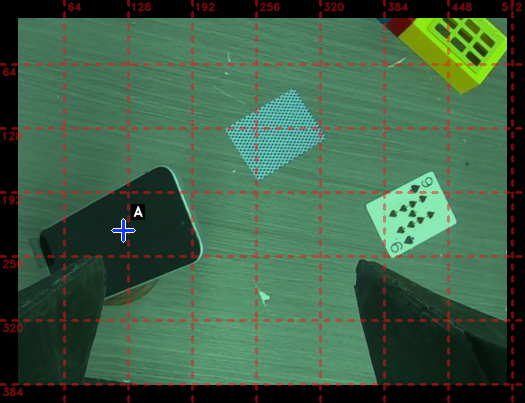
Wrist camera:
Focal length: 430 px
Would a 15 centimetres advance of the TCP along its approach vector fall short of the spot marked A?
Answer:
No.
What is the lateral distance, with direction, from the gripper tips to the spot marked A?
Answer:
Around 7.7 centimetres left.
